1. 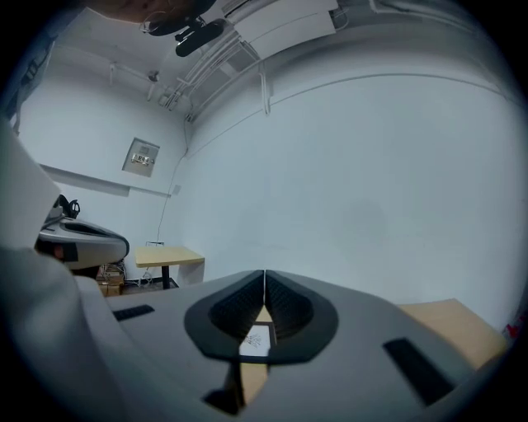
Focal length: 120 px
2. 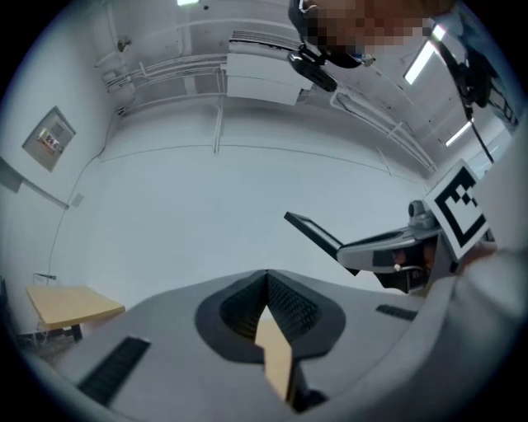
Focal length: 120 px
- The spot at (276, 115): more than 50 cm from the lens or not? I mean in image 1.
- Yes.
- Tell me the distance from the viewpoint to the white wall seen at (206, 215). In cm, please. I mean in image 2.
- 73.2 cm.
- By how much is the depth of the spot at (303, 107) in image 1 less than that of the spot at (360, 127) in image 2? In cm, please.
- 111.8 cm.
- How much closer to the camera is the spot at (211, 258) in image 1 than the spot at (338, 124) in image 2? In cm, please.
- 59.3 cm.
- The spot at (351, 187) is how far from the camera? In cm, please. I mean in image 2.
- 106.4 cm.
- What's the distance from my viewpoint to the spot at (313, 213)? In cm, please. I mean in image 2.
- 88.4 cm.
